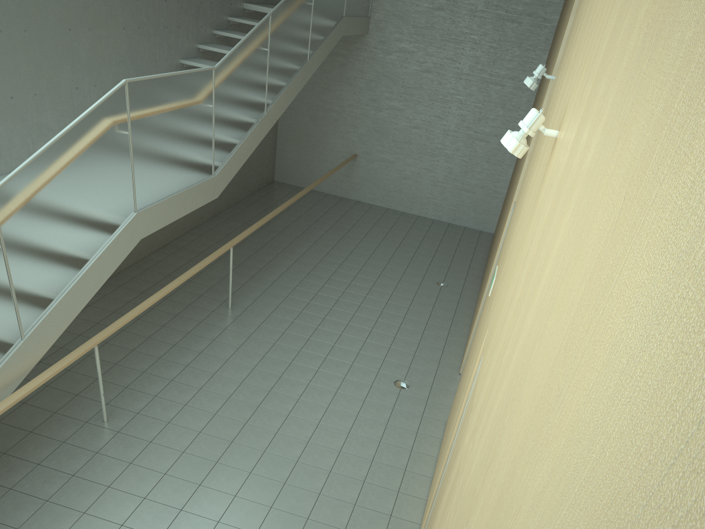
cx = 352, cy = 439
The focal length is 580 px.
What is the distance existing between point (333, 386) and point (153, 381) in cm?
189

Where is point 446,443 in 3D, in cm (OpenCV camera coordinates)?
(75, 3, 468)

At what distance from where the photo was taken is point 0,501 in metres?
4.49

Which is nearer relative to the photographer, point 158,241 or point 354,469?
point 354,469

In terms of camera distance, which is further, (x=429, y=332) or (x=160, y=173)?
(x=429, y=332)

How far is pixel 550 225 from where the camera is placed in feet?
5.52

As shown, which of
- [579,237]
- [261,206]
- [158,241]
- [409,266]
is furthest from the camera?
[261,206]

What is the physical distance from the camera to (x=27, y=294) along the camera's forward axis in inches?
164

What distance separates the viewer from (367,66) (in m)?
10.6

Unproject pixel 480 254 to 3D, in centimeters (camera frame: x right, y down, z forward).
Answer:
(233, -336, 1062)

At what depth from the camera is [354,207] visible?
1166 cm

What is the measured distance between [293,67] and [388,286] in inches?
122

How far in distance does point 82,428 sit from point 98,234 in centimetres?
170

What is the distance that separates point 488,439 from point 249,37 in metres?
6.45

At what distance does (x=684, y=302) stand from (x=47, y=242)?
15.3ft

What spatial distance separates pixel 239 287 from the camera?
317 inches

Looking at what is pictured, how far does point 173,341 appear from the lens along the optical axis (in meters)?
6.69

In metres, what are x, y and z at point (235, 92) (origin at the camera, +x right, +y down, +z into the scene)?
(-1.26, -3.73, 6.30)

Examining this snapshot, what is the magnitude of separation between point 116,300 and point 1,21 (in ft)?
9.44

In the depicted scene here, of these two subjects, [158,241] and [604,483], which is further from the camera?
[158,241]

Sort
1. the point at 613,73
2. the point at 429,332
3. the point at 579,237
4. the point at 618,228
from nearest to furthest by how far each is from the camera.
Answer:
the point at 618,228
the point at 579,237
the point at 613,73
the point at 429,332

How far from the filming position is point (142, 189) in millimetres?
5138

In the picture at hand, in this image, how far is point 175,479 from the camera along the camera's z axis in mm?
4969
